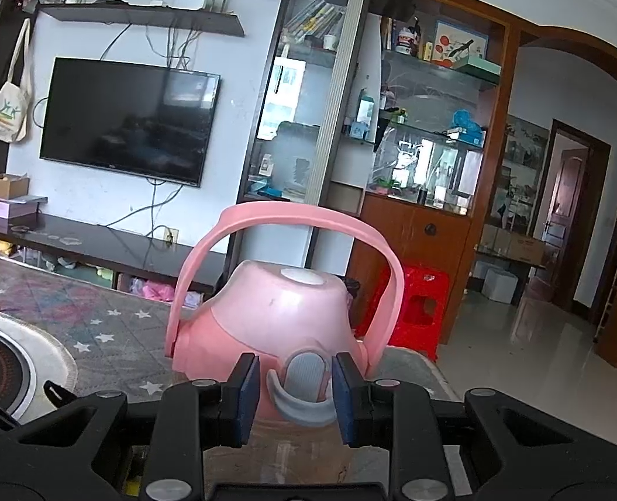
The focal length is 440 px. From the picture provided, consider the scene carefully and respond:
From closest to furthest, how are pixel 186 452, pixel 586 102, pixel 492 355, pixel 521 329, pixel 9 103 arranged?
pixel 186 452
pixel 9 103
pixel 492 355
pixel 521 329
pixel 586 102

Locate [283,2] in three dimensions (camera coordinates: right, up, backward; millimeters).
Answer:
(-114, 1181, -1852)

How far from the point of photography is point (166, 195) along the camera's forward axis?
234.5 centimetres

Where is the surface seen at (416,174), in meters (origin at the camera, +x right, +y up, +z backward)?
(0.656, 0.461, -2.583)

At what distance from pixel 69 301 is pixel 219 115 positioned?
1920 millimetres

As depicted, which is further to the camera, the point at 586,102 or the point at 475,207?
the point at 586,102

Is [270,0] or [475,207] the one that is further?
[475,207]

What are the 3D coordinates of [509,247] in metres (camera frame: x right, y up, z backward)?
(1.982, 0.033, -4.008)

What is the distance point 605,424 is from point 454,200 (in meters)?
1.635

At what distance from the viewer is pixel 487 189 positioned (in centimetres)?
246.1

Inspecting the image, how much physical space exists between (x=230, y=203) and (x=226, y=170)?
0.594 feet

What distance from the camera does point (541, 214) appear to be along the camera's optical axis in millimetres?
4503

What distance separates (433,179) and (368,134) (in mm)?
655

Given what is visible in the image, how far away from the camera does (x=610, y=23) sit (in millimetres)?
2284

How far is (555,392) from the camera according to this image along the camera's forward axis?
2.208 meters

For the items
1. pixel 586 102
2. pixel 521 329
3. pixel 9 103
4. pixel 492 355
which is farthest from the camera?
pixel 586 102

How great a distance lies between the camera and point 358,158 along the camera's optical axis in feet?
7.489

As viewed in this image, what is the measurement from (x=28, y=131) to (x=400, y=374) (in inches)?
101.48

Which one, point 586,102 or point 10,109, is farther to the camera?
point 586,102

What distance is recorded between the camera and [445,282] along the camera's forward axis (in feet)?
7.070

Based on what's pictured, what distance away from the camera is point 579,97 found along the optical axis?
12.449 ft

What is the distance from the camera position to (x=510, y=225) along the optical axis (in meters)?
4.326

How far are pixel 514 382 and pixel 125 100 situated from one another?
8.923ft
